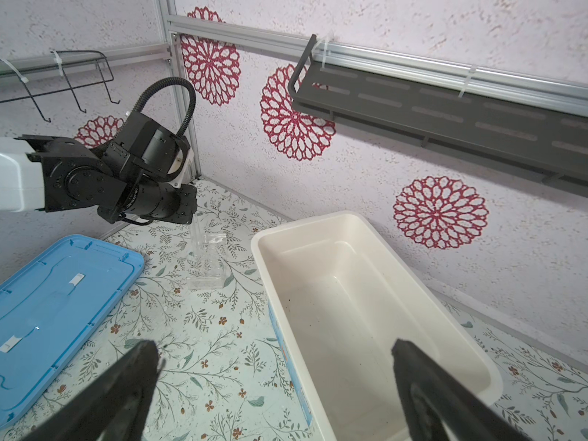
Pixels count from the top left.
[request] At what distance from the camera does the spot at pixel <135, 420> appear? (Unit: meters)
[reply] about 0.079 m
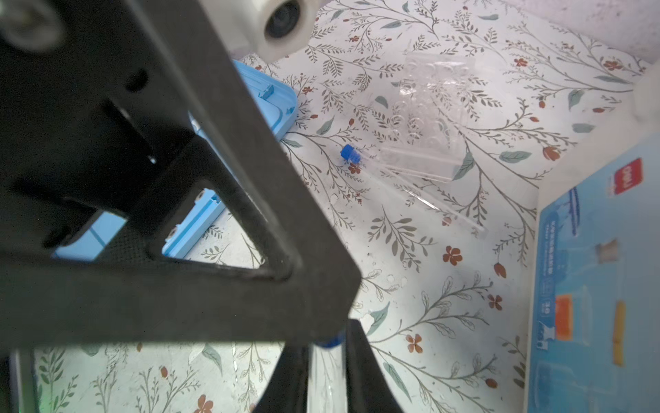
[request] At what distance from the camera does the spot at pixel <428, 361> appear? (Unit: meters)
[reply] about 0.185 m
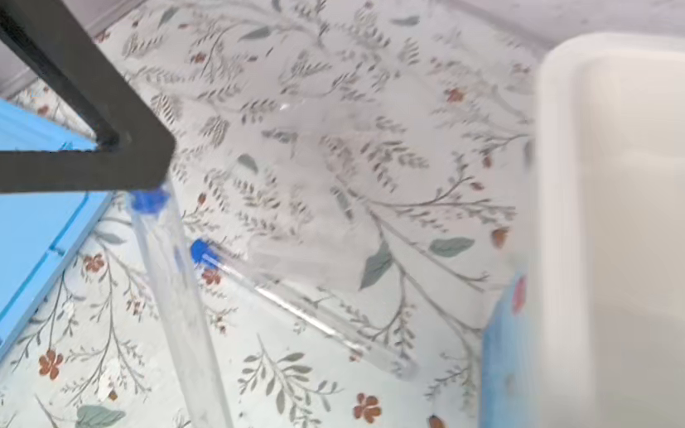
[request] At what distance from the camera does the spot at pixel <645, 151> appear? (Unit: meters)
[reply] about 0.308 m
